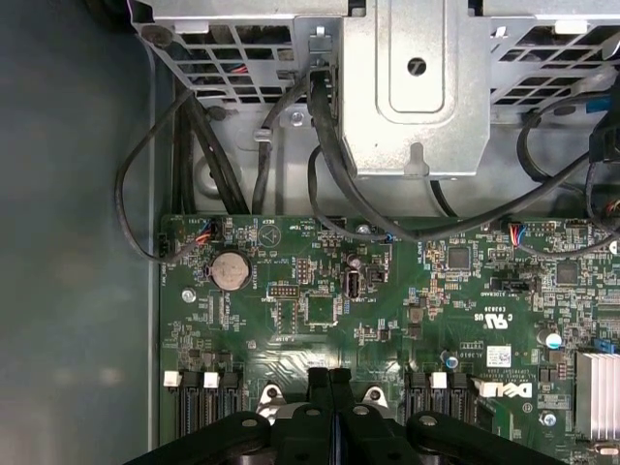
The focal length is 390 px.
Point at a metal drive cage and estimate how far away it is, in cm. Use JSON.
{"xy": [417, 87], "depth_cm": 12.5}
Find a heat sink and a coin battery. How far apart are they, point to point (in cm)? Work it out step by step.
Heat sink: pixel (596, 392), depth ≈ 19.4 cm
Coin battery: pixel (231, 272), depth ≈ 20.3 cm
Offset in the image plane ≈ 19.7 cm
Depth offset = 20.3 - 19.4 = 0.9 cm
Distance = √(offset in the image plane² + depth offset²) = √(19.7² + 0.9²) = 19.7 cm
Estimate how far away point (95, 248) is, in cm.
15.4
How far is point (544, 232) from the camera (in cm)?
20.5
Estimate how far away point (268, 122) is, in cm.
21.7
